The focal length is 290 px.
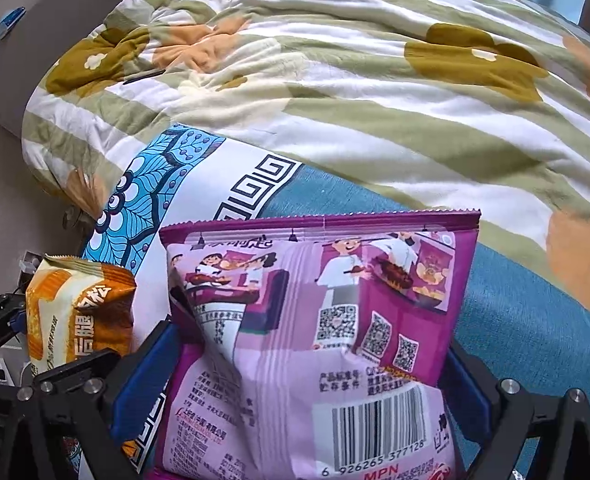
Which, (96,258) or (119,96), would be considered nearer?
(96,258)

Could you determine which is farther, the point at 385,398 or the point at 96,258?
the point at 96,258

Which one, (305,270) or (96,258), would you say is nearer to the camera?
(305,270)

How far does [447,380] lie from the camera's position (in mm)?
79

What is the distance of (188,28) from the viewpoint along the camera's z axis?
1.706ft

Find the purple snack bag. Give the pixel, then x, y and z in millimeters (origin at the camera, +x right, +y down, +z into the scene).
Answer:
(313,345), at (5, 27, 69)

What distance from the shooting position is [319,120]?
1.180 ft

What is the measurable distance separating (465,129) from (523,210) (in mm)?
126

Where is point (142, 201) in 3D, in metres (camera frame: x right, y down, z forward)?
(-0.109, -0.028, 0.181)

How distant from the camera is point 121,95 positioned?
0.476 metres

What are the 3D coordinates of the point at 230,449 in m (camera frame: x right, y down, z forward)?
(-0.019, 0.062, 0.066)

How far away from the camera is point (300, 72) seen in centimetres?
40.6

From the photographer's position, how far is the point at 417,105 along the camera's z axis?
333 mm

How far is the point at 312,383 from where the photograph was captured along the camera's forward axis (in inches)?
2.56

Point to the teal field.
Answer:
(530,322)

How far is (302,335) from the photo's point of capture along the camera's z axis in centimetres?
7.1

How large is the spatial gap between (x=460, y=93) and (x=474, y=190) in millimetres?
160

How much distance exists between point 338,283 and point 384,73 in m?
0.421

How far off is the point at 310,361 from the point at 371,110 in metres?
0.363
